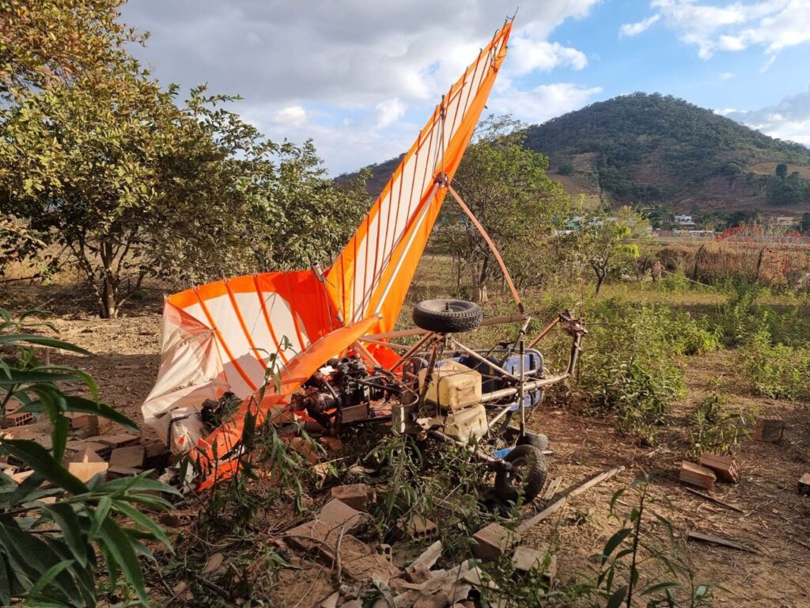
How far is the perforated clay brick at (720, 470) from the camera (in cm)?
390.2
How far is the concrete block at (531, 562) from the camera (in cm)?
238.2
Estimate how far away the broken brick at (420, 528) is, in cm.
281.1
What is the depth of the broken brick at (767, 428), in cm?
471.9
